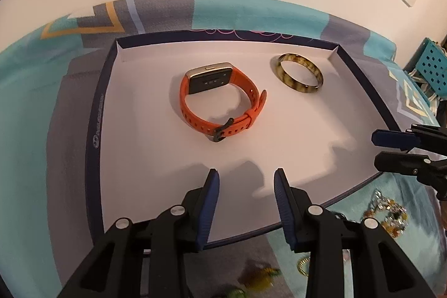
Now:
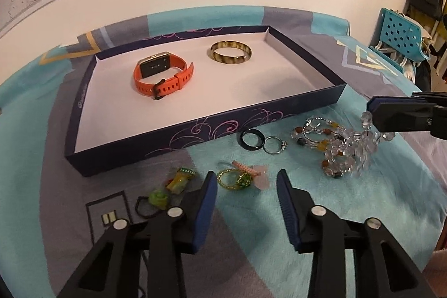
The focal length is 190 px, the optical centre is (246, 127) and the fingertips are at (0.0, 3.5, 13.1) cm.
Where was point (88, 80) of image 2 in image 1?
[105, 87]
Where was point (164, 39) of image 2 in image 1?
[219, 35]
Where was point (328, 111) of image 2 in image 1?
[388, 181]
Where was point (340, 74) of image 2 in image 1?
[400, 126]
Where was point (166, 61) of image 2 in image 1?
[226, 76]
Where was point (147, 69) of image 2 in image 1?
[198, 84]
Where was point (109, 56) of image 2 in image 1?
[137, 46]
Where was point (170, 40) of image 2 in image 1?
[227, 38]
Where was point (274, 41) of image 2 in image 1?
[341, 65]
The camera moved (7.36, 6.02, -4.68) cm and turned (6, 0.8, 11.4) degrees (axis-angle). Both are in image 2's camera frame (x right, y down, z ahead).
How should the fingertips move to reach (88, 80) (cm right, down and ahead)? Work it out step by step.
In image 1: (105, 87)
Lens distortion: too large to triangulate
Depth by eye ≈ 16.9 cm
Right of the camera ≈ -19.4 cm
Down from the camera ≈ -5.8 cm
Offset = (right, down, depth) - fingertips = (-19.4, -5.8, 16.9) - (0.0, 3.5, 13.1) = (-19.4, -9.3, 3.8) cm
Is that point where the fingertips would close? no
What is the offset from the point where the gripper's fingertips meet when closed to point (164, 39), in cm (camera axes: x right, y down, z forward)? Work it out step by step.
In image 1: (219, 35)
Lens distortion: too large to triangulate
Depth by eye ≈ 24.0 cm
Right of the camera ≈ -12.1 cm
Down from the camera ≈ -13.1 cm
Offset = (right, down, depth) - fingertips = (-12.1, -13.1, 24.0) - (0.0, 3.5, 13.1) = (-12.1, -16.6, 10.9) cm
Is that point where the fingertips would close? no
